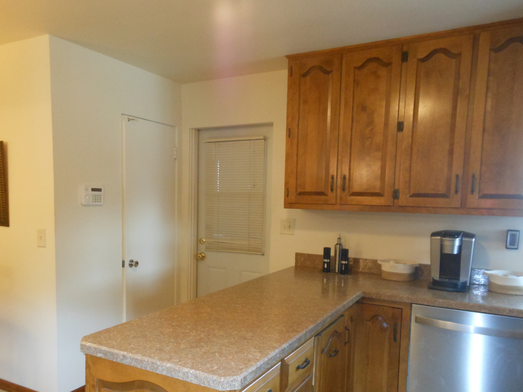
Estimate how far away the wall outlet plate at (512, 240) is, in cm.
257.8
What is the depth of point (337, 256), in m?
2.943
